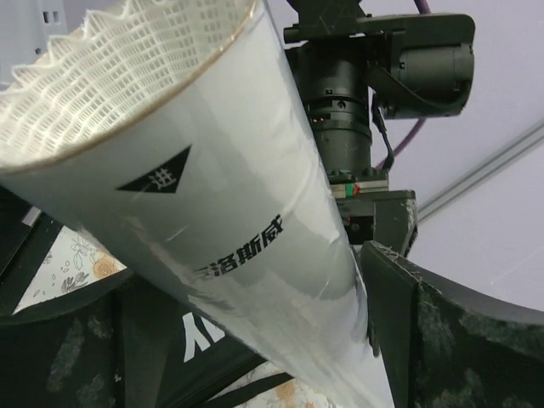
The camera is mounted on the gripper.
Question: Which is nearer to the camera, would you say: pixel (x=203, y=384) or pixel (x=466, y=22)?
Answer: pixel (x=466, y=22)

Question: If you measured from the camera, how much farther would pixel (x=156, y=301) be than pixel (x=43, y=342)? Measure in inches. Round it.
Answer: 2

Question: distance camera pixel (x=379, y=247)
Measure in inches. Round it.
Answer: 5

